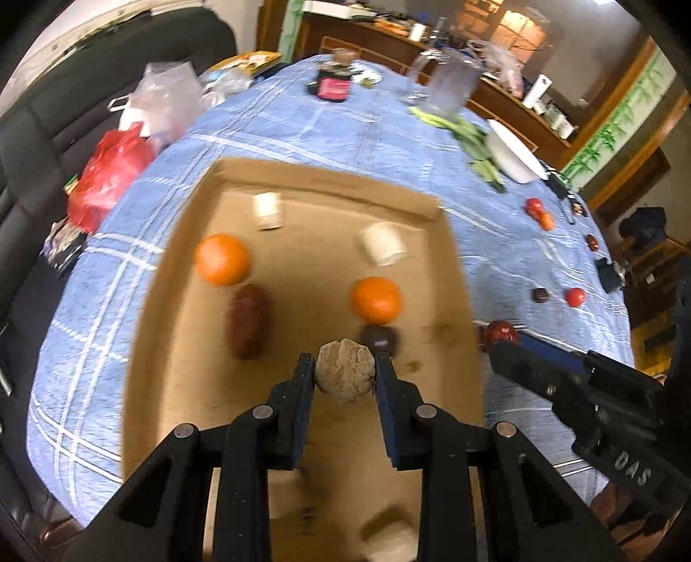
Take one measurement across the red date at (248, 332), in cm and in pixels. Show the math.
Real size ≈ 4.5 cm
Opposite edges: (247, 360), (251, 283)
Apparent size = √((251 − 247)² + (360 − 283)²) = 77 px
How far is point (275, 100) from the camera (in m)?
0.291
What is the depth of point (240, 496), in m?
0.044
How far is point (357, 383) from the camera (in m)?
0.105
